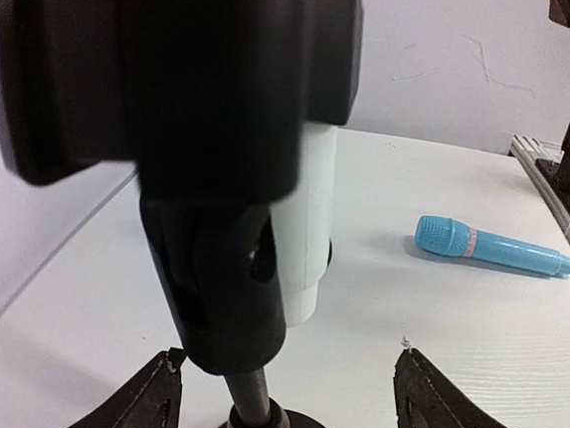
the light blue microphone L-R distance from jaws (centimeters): 17.4 right
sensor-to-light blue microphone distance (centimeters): 36.2
